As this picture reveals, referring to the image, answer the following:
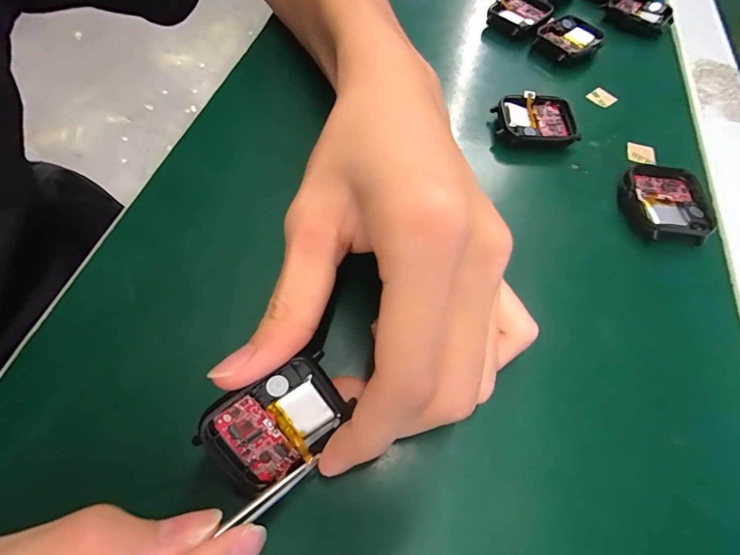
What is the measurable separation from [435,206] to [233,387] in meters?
0.083

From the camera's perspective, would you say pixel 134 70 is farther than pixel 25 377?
Yes

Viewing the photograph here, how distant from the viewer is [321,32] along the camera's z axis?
192mm

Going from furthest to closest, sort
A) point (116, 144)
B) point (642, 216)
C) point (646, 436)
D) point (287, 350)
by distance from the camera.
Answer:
point (116, 144)
point (642, 216)
point (646, 436)
point (287, 350)

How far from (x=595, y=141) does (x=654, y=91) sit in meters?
0.083

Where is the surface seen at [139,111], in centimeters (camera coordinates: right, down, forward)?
(-78.3, -56.1, 126.9)

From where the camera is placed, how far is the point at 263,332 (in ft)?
0.399

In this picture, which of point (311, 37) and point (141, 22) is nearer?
point (311, 37)

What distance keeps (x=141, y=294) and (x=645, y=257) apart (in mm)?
240

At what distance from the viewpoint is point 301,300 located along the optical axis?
0.125m

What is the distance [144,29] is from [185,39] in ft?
0.501

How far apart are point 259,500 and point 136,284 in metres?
0.111

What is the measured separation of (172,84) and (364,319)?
1.531m

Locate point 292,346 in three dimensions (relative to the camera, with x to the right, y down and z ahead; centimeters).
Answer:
(-2.5, 2.2, 12.0)

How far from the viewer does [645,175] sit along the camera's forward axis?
203mm

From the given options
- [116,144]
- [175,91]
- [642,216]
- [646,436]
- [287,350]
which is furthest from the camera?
[175,91]

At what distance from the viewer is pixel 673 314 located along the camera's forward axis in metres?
0.172

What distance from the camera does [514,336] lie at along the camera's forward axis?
14.4 centimetres

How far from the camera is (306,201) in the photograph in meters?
0.134

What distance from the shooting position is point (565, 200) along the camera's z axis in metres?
0.205

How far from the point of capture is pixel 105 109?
125.1 cm

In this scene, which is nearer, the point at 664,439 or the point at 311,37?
the point at 664,439

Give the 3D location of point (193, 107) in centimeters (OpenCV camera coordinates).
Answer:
(-61.1, -58.7, 129.6)
